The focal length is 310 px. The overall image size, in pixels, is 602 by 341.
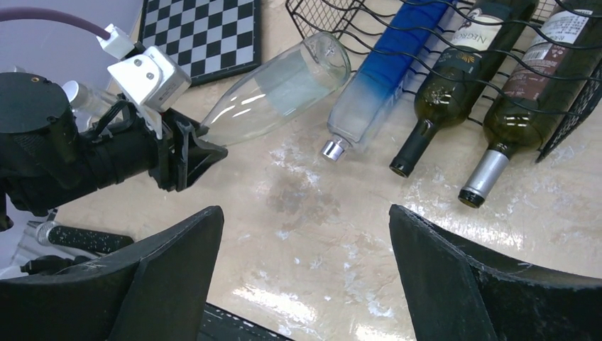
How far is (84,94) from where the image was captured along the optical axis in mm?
382

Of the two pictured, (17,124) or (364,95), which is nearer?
(17,124)

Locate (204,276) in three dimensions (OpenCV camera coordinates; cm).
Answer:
(-4.2, 4.2, 12.8)

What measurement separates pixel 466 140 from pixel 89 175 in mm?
455

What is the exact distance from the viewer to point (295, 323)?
0.450m

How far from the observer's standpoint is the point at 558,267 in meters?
0.365

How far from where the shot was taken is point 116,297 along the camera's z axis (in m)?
0.073

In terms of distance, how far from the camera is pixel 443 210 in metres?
0.423

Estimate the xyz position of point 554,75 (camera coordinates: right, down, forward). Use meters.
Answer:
(0.280, -0.112, 0.344)

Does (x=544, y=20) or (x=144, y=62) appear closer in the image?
(x=144, y=62)

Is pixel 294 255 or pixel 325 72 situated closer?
pixel 325 72

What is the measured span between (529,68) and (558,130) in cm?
8.8

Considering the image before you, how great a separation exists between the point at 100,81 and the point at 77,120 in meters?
0.449

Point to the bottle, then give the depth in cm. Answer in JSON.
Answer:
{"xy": [280, 88], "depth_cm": 38.9}

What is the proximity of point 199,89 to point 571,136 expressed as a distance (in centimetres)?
62.4

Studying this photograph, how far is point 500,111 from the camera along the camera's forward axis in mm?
369

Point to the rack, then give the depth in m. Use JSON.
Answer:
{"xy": [334, 17], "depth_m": 0.568}

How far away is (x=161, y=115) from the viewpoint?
11.65 inches

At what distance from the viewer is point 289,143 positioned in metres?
0.531
